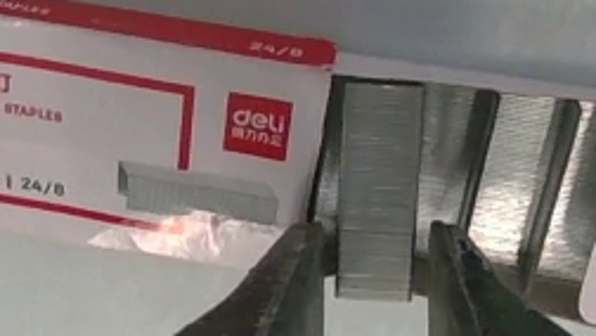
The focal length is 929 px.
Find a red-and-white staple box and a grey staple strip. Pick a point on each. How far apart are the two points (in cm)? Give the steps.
Red-and-white staple box: at (90, 126), depth ≈ 14.5 cm
Grey staple strip: at (377, 186), depth ≈ 14.9 cm
Gap across the image ≈ 4.6 cm
Depth gap = 14.9 − 14.5 = 0.4 cm
Distance = √(gap across the image² + depth gap²) = √(4.6² + 0.4²) = 4.6 cm
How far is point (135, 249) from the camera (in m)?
0.154
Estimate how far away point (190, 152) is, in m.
0.146
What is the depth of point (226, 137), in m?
0.144
